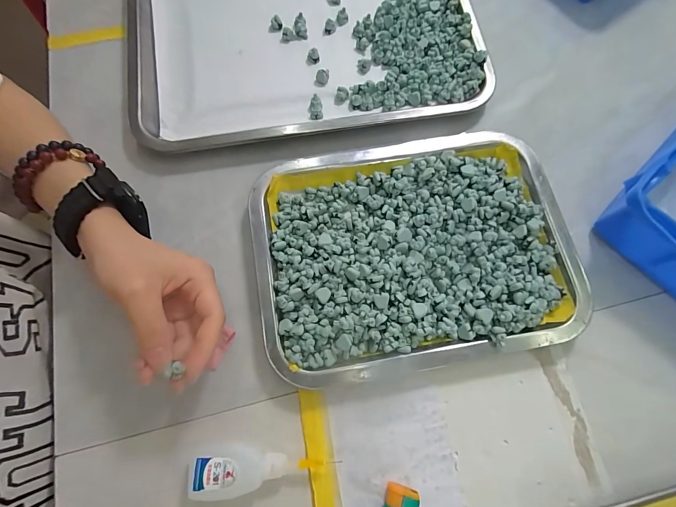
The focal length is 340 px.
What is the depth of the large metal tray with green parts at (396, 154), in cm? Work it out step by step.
Endpoints: (256, 284), (570, 233)
Actual span ≈ 26.9 cm
Apparent span = √((570 − 256)² + (284 − 233)²) = 318 px
Depth = focal length × actual span ÷ apparent span = 340 × 26.9 ÷ 318 = 28.8 cm
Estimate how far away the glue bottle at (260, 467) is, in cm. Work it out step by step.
Endpoints: (192, 500), (319, 459)
Actual span ≈ 9.5 cm
Apparent span = √((319 − 192)² + (500 − 459)²) = 133 px
Depth = focal length × actual span ÷ apparent span = 340 × 9.5 ÷ 133 = 24.3 cm
